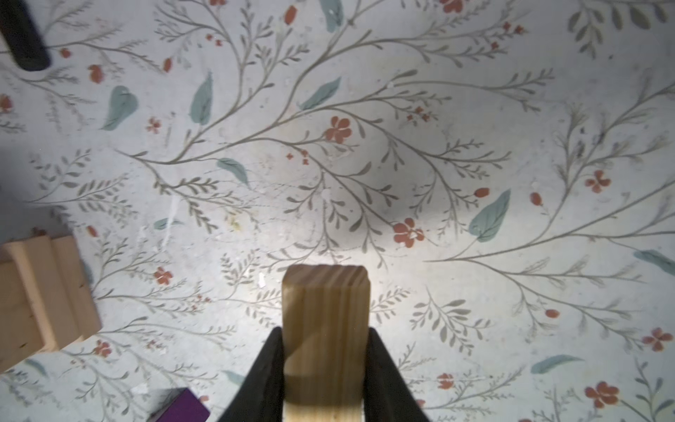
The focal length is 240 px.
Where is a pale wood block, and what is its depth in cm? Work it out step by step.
Pixel: (324, 292)
Opposite edges: (283, 343), (366, 343)
Span in the image = 366 − 283 = 83 px
Actual span ≈ 2.8 cm
Distance from the camera = focal length × actual span ÷ span in the image = 240 × 2.8 ÷ 83 = 8.1 cm
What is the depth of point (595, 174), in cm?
13.7
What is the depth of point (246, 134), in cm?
15.5
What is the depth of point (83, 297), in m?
0.18
